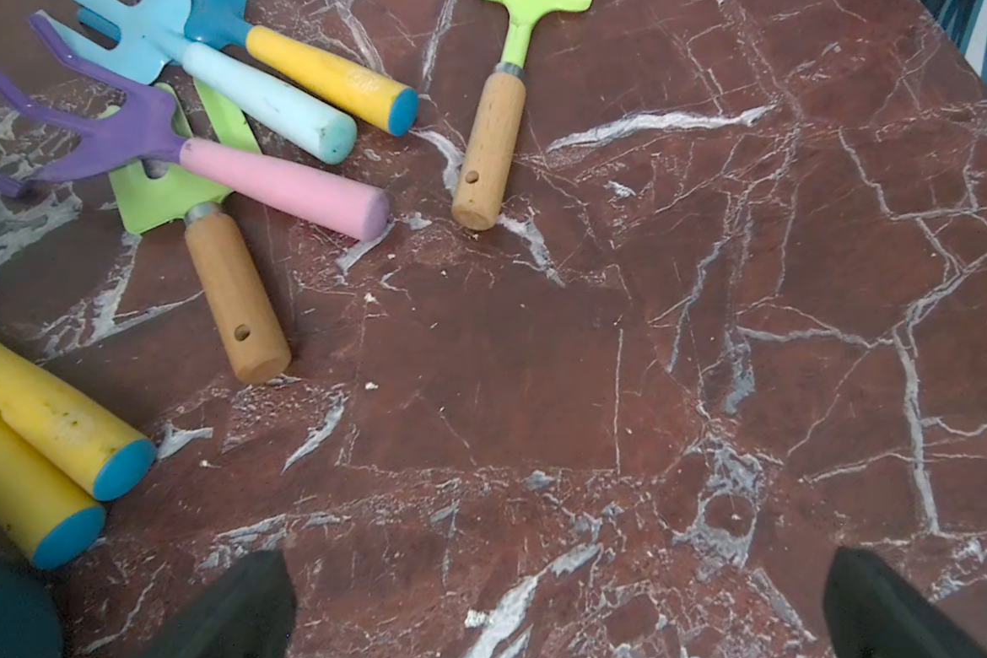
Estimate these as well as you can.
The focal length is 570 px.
If the pink handle located at x=319, y=196 and the wooden handle located at x=482, y=180 swapped places, would the pink handle located at x=319, y=196 end up farther left in the picture? Answer: No.
Which direction, left or right, would a camera pan that heads toward the pink handle located at x=319, y=196? Answer: Left.
